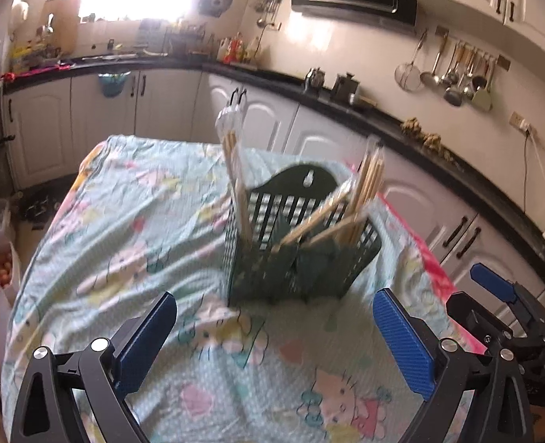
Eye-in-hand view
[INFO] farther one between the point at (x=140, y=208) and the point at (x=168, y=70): point at (x=168, y=70)
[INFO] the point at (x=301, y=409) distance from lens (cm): 19.6
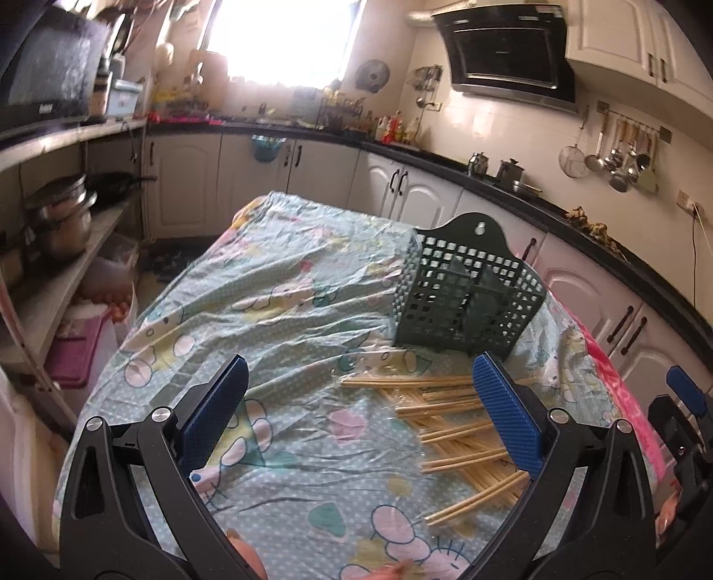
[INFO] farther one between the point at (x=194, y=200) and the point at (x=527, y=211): point at (x=194, y=200)
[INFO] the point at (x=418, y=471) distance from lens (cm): 18.2
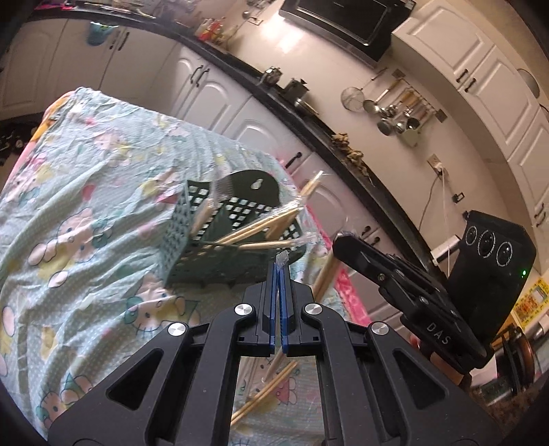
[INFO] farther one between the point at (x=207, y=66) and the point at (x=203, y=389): point at (x=207, y=66)
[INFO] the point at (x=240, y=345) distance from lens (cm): 6.3
